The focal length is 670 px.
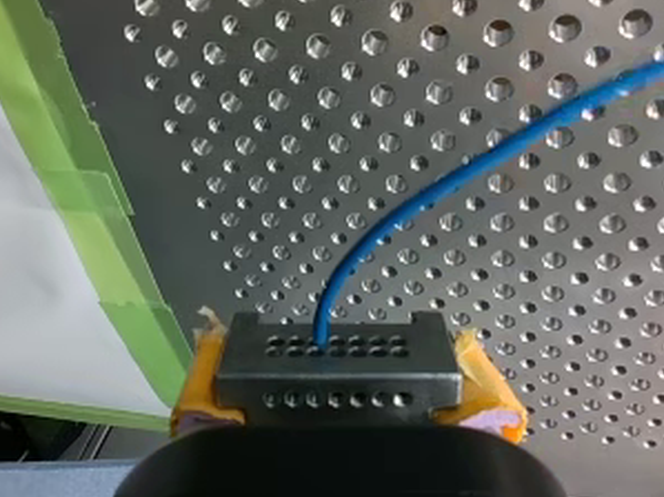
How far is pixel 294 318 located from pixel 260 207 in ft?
0.245

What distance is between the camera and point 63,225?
13.34 inches

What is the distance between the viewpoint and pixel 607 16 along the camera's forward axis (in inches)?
8.10

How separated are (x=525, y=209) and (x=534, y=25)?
0.075 meters

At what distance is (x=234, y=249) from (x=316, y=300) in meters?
0.048

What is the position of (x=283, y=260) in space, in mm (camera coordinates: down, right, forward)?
(6, -23, 317)

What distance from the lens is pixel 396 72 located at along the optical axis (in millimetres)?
235

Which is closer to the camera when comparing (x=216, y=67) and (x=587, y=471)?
(x=216, y=67)

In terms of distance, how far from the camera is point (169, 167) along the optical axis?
29.3cm

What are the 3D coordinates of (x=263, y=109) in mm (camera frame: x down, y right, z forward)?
(-54, -27, 259)

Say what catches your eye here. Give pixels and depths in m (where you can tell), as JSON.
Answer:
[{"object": "cable", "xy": [474, 163]}, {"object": "green tape", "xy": [89, 187], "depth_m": 0.314}]

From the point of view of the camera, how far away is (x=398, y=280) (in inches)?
12.10

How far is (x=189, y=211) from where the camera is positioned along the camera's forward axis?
309mm

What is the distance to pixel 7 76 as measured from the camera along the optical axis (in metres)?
0.279

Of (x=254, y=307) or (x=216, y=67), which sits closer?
(x=216, y=67)

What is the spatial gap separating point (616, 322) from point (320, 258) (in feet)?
0.436

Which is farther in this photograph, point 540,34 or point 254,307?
point 254,307

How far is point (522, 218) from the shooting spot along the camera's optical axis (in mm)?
266
